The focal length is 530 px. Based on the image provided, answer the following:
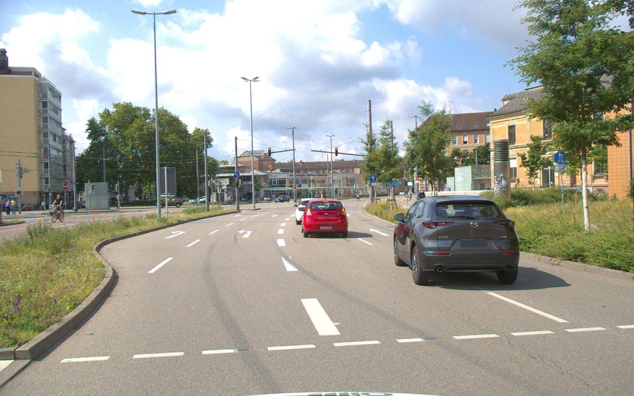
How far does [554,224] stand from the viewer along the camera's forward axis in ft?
45.7

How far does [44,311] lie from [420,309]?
488 cm

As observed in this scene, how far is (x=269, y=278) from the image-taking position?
1032cm

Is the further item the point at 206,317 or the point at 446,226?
the point at 446,226

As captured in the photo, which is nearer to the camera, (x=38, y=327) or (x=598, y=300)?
(x=38, y=327)

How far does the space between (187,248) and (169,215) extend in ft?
62.3

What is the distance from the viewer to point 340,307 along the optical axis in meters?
7.53

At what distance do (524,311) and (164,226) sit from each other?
22.9 metres

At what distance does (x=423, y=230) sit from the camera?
28.4 feet

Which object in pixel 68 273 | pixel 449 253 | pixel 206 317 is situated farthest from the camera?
pixel 68 273

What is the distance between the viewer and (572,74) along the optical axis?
11542 mm

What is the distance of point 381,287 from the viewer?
9.17m

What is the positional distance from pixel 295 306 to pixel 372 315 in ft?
4.05

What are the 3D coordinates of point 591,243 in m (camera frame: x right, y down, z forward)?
(5.53, 0.96, 10.92)

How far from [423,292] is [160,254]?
8537 millimetres

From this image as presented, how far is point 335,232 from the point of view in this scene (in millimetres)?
20861

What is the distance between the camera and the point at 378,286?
919 centimetres

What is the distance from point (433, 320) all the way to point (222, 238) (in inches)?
574

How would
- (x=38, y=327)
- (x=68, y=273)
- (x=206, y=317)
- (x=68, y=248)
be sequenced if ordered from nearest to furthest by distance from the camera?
1. (x=38, y=327)
2. (x=206, y=317)
3. (x=68, y=273)
4. (x=68, y=248)

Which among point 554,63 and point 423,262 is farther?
point 554,63

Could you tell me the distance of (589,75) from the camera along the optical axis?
11473mm

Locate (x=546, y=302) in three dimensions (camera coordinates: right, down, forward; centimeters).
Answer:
(330, 151, 784)

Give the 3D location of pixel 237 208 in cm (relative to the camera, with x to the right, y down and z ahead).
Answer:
(-815, 123, 5130)
